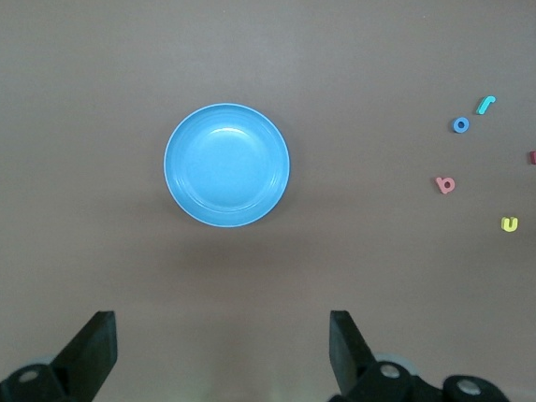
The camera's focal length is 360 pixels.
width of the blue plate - 7.8 inches.
